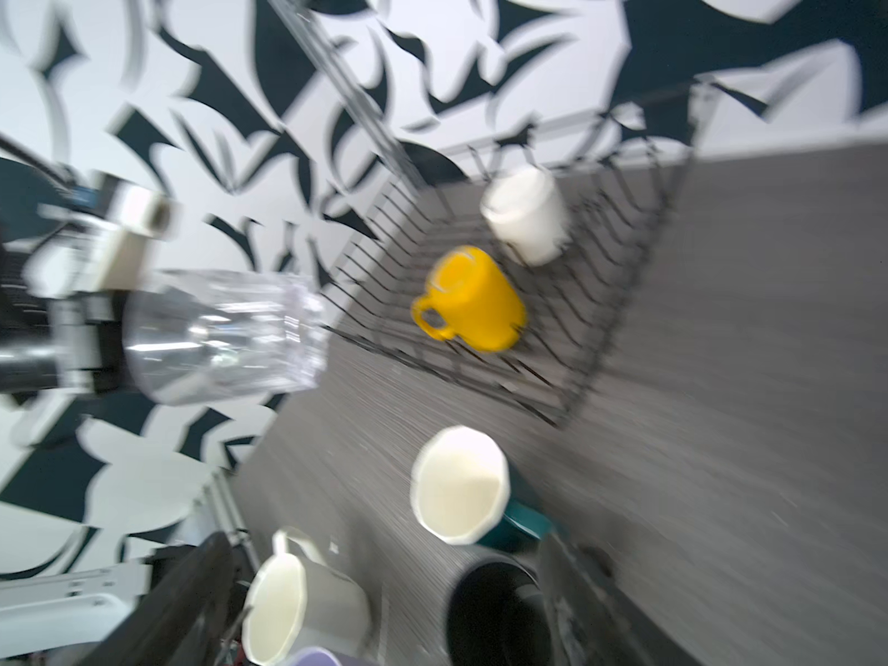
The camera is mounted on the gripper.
Question: If only the gripper can be moved, which way, right or left, should it go in the camera image to line up with the cup?
Answer: Right

Question: With y measured downward from the top of the image, whose center has the lower y number, the white mug @ x=523, y=206 or the cup?
Answer: The white mug

